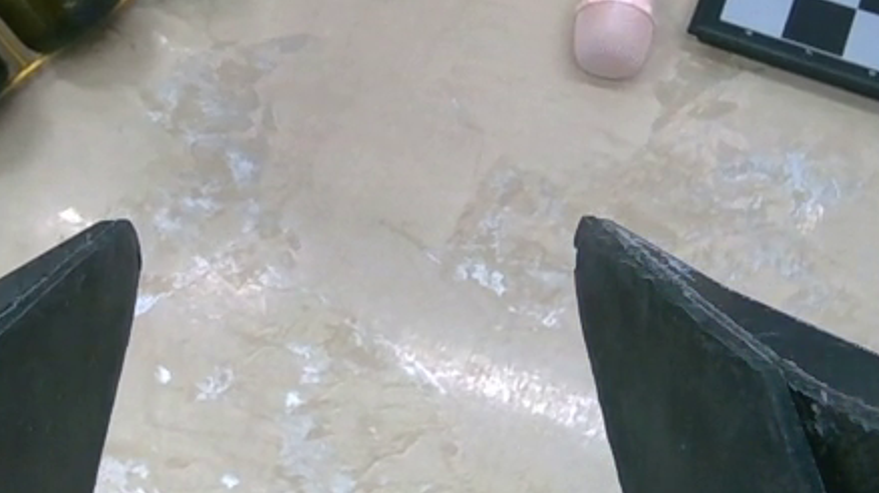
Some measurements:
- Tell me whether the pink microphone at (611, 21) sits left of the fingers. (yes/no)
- No
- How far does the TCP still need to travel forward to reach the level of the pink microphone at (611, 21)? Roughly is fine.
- 31 cm
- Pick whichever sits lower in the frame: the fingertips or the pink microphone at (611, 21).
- The fingertips
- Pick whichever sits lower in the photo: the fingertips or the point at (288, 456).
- The point at (288, 456)
